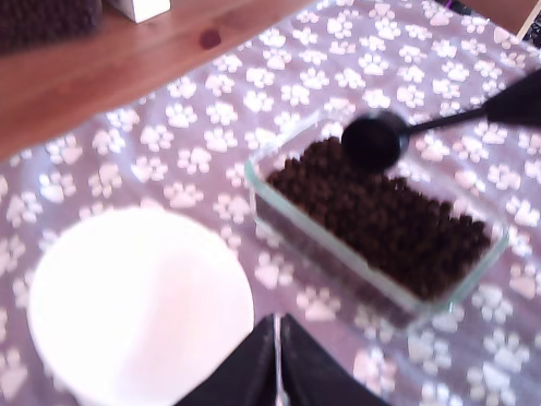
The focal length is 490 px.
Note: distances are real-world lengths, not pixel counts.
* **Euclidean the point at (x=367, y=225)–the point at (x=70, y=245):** 21 cm
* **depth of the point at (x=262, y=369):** 10 cm
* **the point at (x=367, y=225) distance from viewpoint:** 38 cm
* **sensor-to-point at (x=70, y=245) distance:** 29 cm
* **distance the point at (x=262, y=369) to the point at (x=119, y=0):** 59 cm
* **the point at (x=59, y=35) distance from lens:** 55 cm
